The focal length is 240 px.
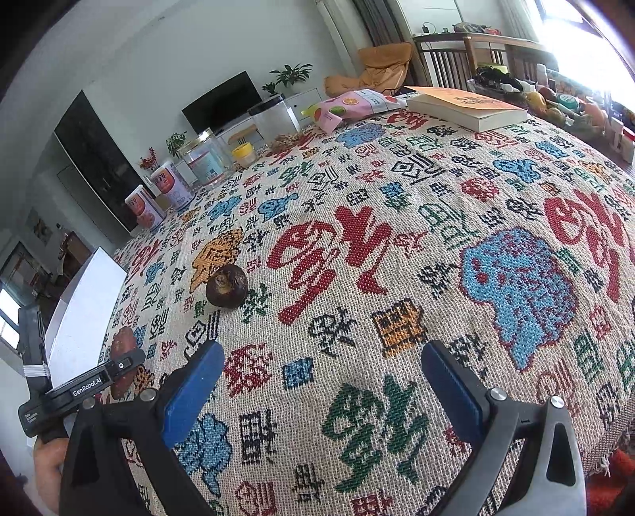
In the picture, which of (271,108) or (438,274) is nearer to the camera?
(438,274)

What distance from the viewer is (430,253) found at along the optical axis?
6.83 inches

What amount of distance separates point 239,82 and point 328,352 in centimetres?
297.3

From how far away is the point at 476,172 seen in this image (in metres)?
0.21

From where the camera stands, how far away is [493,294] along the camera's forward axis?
0.13 m

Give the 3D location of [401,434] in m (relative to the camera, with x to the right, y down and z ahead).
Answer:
(0.044, 0.088, 0.107)

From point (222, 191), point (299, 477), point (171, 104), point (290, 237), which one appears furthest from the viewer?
point (171, 104)

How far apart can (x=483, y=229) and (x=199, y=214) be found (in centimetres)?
45.3

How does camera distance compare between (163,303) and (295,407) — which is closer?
(295,407)

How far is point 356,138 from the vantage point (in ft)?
1.21

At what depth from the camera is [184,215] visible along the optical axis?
18.63 inches

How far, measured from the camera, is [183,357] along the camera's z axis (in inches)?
8.03

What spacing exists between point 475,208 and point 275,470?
0.840ft

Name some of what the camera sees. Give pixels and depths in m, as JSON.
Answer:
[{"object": "book", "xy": [468, 107], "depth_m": 0.251}, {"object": "snack bag", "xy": [353, 105], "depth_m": 0.397}, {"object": "sweet potato", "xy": [124, 341], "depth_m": 0.201}]

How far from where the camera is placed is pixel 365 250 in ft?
0.67

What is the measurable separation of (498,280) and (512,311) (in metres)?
0.03

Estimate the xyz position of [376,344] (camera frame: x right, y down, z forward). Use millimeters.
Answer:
(35, 45, 148)

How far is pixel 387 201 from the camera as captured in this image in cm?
23.1
